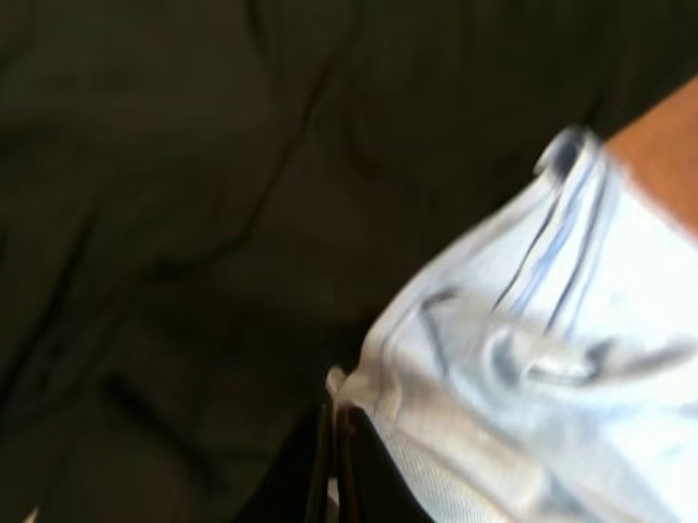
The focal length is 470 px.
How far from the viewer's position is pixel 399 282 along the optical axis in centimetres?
24.8

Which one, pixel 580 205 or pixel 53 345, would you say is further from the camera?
pixel 580 205

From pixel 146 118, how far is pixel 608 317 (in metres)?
0.27

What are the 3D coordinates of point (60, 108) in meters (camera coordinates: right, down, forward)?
(-0.142, -0.075, 0.226)

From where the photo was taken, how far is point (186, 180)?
23.0 cm

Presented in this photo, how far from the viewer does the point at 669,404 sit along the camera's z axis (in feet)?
0.92

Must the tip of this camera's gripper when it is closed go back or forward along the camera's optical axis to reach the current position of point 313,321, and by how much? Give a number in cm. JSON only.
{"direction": "forward", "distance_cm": 14.5}

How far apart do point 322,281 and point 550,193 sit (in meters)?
0.13

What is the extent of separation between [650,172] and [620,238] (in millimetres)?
49

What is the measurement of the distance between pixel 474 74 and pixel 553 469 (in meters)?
0.22

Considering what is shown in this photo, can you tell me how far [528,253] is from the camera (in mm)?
257

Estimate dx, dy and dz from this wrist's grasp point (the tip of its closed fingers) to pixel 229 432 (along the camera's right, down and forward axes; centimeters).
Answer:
(-5.6, 5.1, 13.8)

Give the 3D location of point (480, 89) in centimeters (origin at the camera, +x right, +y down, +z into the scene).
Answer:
(7.1, -9.3, 25.8)

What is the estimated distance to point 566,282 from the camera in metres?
0.26

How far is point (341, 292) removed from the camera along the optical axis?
0.24 metres

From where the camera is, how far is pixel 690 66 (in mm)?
290

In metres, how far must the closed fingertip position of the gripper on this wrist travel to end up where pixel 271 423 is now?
0.15

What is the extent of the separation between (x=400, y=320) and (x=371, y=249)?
0.04m

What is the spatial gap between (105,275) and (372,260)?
0.13 meters

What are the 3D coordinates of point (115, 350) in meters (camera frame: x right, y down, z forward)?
(-0.111, 0.042, 0.220)

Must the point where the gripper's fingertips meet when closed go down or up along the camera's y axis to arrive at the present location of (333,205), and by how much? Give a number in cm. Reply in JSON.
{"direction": "up", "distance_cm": 6.2}

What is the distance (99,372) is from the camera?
21.8 centimetres

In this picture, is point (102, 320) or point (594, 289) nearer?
point (102, 320)

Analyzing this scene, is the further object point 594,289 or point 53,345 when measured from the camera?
point 594,289

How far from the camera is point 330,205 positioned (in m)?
0.24
